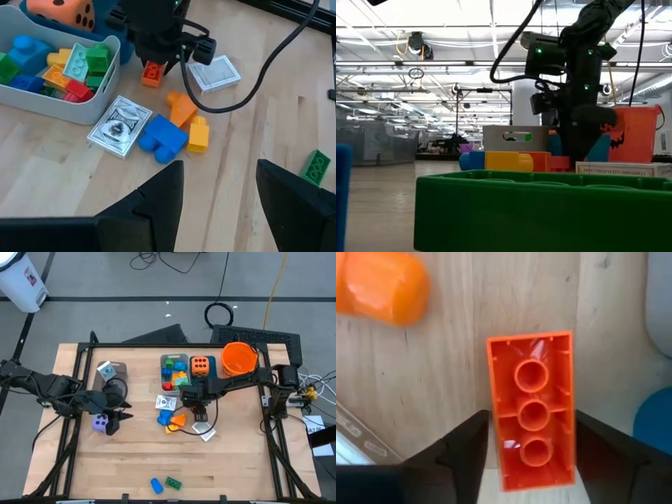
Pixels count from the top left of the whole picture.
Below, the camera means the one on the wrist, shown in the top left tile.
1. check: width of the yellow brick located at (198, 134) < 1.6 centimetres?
No.
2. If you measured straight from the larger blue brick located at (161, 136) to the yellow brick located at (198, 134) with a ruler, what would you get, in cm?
6.0 centimetres.
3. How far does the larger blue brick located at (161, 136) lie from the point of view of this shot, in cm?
35.9 centimetres.
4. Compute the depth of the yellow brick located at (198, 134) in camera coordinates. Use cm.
37.4 centimetres.
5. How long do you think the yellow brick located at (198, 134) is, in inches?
2.4 inches.
